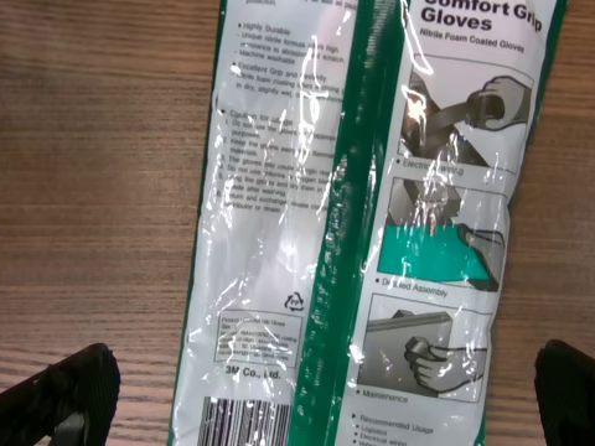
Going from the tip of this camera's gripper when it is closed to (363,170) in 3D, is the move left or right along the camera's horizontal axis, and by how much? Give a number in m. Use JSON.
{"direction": "right", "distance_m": 0.020}

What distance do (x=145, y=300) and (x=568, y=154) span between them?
195 millimetres

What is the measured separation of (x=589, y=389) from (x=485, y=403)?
0.341ft

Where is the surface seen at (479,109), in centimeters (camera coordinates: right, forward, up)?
(7.0, 14.9, 4.4)

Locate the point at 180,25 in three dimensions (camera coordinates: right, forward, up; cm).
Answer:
(-4.9, 17.2, 8.3)

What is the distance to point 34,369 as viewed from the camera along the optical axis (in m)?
0.189

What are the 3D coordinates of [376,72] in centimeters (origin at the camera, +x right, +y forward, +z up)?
(3.1, 15.3, 5.8)

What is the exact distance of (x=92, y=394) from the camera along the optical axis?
8.7 centimetres

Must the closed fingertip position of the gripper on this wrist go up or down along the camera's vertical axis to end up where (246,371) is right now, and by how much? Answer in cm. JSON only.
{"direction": "down", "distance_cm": 2.7}

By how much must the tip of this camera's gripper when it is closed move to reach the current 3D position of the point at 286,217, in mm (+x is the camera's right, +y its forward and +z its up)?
(-10, 66, 36)

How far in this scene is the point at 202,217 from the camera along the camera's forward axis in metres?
0.165

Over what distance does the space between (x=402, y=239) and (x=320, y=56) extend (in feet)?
0.256

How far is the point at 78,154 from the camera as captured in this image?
0.589ft

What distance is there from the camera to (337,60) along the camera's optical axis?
0.507ft

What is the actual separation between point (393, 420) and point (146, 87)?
17.4 cm

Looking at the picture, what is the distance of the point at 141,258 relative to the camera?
181 mm

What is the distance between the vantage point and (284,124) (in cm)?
15.8

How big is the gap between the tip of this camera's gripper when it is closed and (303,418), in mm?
87

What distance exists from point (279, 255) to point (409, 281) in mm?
53

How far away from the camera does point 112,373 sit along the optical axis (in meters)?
0.095

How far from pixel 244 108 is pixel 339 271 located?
7.4 cm

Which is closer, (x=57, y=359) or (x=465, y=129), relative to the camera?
(x=465, y=129)

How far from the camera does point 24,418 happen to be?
69mm

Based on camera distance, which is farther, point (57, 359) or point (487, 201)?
point (57, 359)

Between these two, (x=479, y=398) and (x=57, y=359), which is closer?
(x=479, y=398)
